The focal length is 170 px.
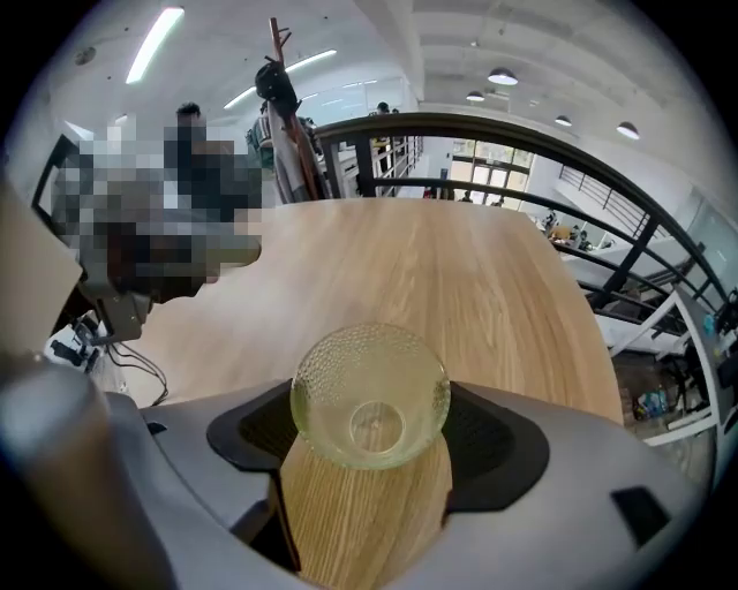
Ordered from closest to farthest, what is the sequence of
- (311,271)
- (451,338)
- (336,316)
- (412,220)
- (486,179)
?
(451,338), (336,316), (311,271), (412,220), (486,179)

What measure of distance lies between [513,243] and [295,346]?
46.1 centimetres

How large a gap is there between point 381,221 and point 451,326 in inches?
12.10

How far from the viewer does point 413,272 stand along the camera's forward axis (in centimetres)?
28.0

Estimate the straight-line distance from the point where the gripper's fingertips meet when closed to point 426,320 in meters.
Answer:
0.139

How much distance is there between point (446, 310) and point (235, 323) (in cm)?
33.8

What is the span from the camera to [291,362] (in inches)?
7.89

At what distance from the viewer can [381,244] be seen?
0.341m

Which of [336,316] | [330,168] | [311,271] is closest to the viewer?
[336,316]

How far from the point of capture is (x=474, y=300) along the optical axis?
231 millimetres

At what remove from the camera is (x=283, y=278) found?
12.16 inches

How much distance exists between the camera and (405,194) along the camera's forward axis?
202.2 centimetres

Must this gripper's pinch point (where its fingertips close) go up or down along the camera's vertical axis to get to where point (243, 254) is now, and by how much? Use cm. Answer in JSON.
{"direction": "up", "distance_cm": 9.2}

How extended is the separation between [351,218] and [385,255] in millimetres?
197

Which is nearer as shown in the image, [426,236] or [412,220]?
[426,236]

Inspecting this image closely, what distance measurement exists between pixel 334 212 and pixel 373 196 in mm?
240

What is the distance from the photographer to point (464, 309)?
22.4 cm

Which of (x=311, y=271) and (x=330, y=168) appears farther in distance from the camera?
(x=330, y=168)

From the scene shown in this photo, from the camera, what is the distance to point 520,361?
16.5 centimetres

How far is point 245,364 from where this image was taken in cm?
20.1

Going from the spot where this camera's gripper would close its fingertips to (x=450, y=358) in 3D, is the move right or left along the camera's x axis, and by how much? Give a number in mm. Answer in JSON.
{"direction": "right", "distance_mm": 97}

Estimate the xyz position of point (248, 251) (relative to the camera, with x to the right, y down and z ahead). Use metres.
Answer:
(-0.112, -0.041, 0.134)

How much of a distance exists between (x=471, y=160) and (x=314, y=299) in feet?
22.427

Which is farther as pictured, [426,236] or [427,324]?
[426,236]

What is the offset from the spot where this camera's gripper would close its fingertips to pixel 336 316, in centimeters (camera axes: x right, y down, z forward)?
(-4.4, -2.6, 13.4)

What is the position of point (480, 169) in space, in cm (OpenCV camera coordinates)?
(356.1, -421.6, 439.9)

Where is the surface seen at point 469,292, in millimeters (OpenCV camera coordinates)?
(147, -8, 241)
